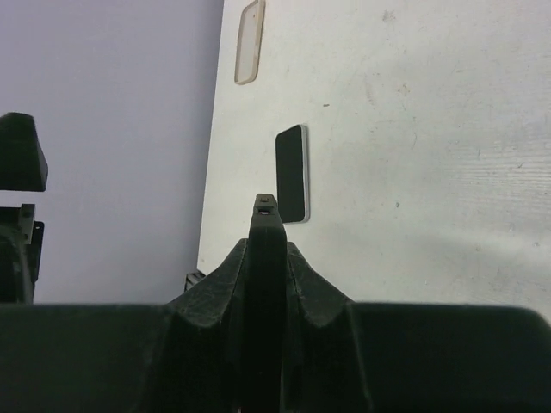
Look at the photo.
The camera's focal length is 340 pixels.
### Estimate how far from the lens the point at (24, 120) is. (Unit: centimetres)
20.4

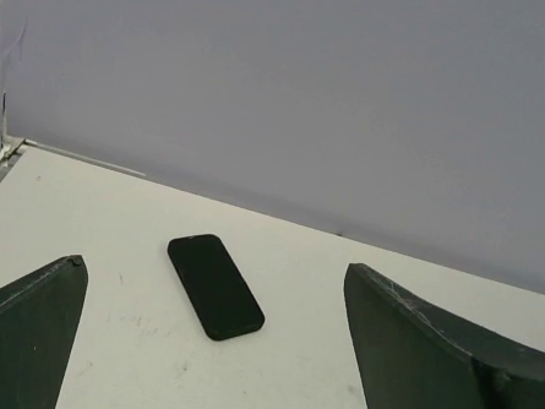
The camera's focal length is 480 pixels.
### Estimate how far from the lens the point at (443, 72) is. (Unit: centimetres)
59.8

